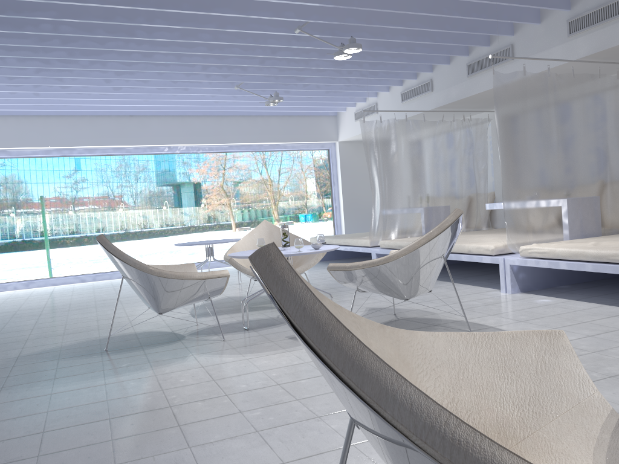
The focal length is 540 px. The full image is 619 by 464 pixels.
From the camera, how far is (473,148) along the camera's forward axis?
703 cm

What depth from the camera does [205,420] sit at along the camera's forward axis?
84.4 inches

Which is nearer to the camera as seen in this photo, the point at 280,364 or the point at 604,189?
the point at 280,364

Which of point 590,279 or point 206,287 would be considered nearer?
point 206,287

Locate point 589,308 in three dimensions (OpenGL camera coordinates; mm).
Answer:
(1919, -525, -3680)

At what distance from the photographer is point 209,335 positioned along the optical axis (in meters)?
3.73

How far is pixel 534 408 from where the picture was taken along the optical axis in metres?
1.16

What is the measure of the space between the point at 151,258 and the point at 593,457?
31.4ft

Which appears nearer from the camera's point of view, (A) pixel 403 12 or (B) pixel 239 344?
(B) pixel 239 344

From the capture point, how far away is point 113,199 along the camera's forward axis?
9676mm

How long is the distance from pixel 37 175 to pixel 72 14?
575 cm

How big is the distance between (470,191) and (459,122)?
91 cm

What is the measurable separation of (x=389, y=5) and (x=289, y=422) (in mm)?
3705

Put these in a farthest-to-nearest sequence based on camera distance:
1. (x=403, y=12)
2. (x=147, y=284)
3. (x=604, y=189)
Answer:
1. (x=604, y=189)
2. (x=403, y=12)
3. (x=147, y=284)

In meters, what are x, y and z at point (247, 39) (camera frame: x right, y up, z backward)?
(-0.59, 1.85, -5.15)

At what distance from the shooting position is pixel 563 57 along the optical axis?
4.99 meters

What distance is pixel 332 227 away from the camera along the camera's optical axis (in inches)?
447

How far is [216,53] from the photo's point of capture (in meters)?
5.38

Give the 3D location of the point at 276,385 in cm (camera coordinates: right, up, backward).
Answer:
(-16, -72, -253)

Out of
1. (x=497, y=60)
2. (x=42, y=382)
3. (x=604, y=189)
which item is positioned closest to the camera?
(x=42, y=382)

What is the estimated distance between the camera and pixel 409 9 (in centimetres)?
462

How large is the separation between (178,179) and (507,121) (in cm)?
700

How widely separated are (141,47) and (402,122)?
3.21 m
